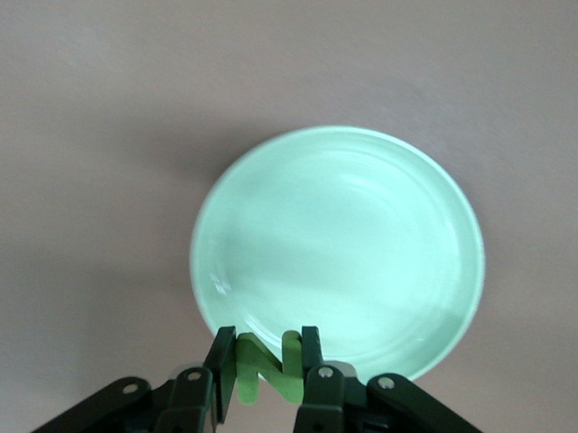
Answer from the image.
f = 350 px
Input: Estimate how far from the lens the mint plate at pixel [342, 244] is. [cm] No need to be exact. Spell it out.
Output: Twenty-six centimetres
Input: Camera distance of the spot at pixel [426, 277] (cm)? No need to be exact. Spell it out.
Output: Twenty-five centimetres
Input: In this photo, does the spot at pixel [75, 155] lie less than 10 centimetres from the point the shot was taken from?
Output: Nope
